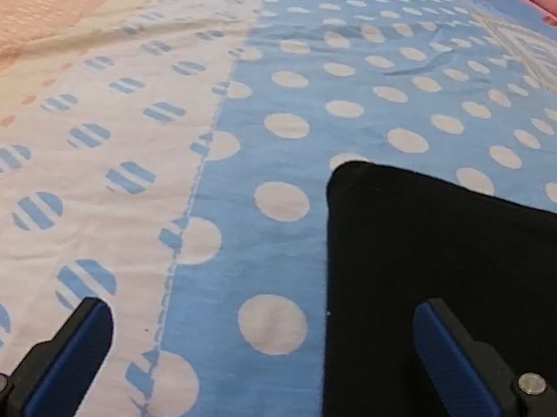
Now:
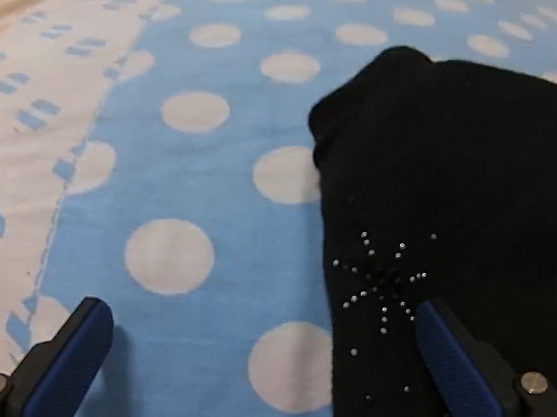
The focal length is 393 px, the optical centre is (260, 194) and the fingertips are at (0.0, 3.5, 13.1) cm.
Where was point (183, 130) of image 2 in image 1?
[274, 218]
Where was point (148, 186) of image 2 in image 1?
[251, 265]
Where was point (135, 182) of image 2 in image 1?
[241, 261]
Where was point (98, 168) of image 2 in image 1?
[205, 243]
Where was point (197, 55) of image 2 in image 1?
[275, 144]
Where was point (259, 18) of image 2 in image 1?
[322, 111]
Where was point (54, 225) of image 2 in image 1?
[169, 290]
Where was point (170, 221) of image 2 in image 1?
[272, 297]
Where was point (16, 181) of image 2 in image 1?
[120, 242]
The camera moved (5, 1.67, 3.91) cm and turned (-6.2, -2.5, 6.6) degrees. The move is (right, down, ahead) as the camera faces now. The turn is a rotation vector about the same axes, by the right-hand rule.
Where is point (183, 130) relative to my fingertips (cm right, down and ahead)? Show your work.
Same point in image 1: (274, 218)
Lens distortion: small
Corrected for the turn = (274, 218) rotated by (6.2, 2.5, -6.6) degrees = (291, 173)
Disparity in x = 291 − 183 = 108 px
Pixels from centre = 291 − 260 = 31 px
Depth = (focal length × move right − pixels from centre × move ahead) ÷ disparity = (393 × 5 − 31 × 3.91) ÷ 108 = (1965 − 121.21) ÷ 108 = 1843.79 ÷ 108 = 17.1 cm
Right of the camera = (x − centre x) × depth ÷ focal length = (183 − 260) × 17.1 ÷ 393 = -3.4 cm
Down from the camera = (y − centre y) × depth ÷ focal length = (130 − 194) × 17.1 ÷ 393 = -2.8 cm
From the fingertips = (right, down, depth) − fingertips = (-3.4, -2.8, 17.1) − (0.0, 3.5, 13.1) = (-3.4, -6.3, 4.0) cm
Between the fingers? no
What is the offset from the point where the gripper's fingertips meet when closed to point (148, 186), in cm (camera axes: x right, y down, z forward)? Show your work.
Same point in image 1: (251, 265)
Lens distortion: small
Corrected for the turn = (251, 265) rotated by (6.2, 2.5, -6.6) degrees = (274, 221)
Disparity in x = 274 − 148 = 126 px
Pixels from centre = 274 − 260 = 14 px
Depth = (focal length × move right − pixels from centre × move ahead) ÷ disparity = (393 × 5 − 14 × 3.91) ÷ 126 = (1965 − 54.74) ÷ 126 = 1910.26 ÷ 126 = 15.2 cm
Right of the camera ≈ -4.5 cm
Down from the camera ≈ -0.3 cm
From the fingertips = (right, down, depth) − fingertips = (-4.5, -0.3, 15.2) − (0.0, 3.5, 13.1) = (-4.5, -3.8, 2.1) cm
Between the fingers? no
